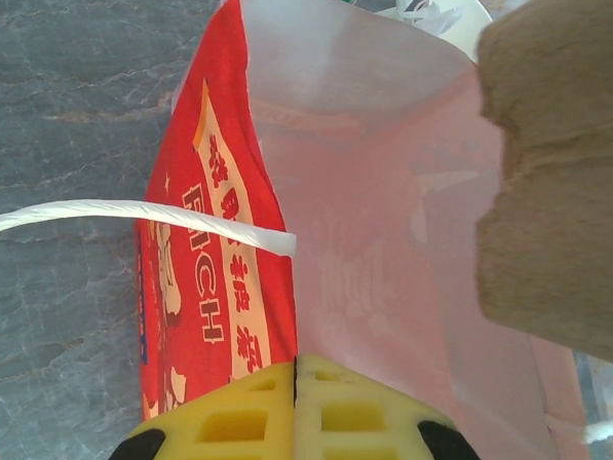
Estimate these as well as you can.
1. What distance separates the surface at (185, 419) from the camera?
6.4cm
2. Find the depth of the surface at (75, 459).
28.0cm
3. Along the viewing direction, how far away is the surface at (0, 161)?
29.4cm
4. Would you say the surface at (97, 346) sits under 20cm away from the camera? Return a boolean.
false
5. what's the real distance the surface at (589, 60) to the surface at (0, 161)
35.8cm
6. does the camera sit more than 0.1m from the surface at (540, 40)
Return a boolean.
false
